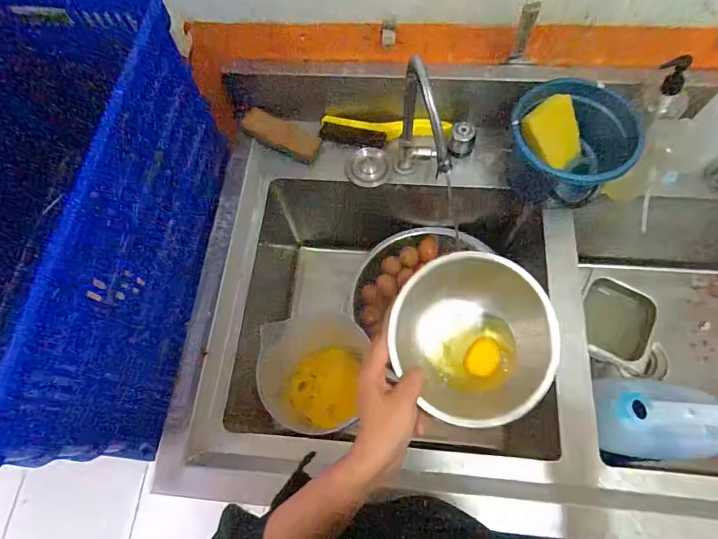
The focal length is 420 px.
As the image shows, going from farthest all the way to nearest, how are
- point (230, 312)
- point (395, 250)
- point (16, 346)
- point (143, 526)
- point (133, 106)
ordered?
1. point (143, 526)
2. point (395, 250)
3. point (230, 312)
4. point (133, 106)
5. point (16, 346)

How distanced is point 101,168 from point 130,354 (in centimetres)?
24.3

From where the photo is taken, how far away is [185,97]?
64.8 cm

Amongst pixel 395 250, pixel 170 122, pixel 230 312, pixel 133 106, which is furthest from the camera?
pixel 395 250

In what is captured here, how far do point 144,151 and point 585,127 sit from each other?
0.687 metres

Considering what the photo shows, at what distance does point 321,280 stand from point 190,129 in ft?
1.559

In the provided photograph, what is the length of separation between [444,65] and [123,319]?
637 mm

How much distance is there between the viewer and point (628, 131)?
694 mm

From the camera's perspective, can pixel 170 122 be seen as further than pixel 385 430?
Yes

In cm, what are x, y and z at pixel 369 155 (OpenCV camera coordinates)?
(1.9, -20.7, 77.2)

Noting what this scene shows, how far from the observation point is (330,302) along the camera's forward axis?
1.039m

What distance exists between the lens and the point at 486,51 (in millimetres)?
708

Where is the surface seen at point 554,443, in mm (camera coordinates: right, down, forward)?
(282, 250, 612)

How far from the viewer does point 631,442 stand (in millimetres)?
677

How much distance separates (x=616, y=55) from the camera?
709 mm

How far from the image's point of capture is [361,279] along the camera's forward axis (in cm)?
91.8

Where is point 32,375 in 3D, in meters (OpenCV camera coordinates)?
(-0.314, 0.102, 0.407)

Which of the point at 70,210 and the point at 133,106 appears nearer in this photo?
the point at 70,210

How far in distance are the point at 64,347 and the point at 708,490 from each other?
2.546 ft

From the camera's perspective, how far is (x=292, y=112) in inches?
31.55

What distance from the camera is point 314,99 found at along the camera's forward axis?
79.2 cm

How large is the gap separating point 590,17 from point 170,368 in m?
0.825

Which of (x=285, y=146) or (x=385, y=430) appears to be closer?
(x=385, y=430)
